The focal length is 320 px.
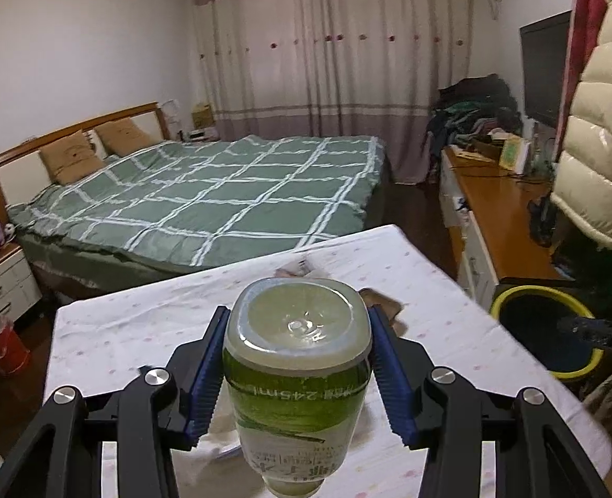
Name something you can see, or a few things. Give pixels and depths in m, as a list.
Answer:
- white dotted tablecloth [130, 326]: 0.431 m
- green label [297, 394]: 0.092 m

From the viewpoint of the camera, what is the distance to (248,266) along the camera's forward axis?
21.14 inches

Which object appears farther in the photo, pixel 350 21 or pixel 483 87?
pixel 350 21

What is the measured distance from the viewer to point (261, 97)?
310.4 centimetres

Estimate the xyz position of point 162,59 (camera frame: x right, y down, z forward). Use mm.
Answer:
(-1496, -1974, 2710)

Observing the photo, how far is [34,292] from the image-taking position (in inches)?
56.11

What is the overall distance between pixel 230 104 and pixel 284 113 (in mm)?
627

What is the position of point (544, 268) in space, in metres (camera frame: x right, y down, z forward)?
(0.714, 0.065, 0.767)

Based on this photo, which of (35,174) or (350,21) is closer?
(35,174)

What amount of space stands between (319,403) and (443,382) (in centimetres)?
4.0

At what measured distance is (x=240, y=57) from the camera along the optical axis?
293.9 cm

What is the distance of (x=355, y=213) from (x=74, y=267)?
1.282 metres

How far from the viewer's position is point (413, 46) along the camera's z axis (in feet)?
8.114

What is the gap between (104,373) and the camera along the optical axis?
0.354m

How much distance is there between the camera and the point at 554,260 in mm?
757

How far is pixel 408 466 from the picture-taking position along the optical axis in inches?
9.73

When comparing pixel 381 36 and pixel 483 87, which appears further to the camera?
pixel 381 36

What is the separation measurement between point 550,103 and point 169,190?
2026 millimetres
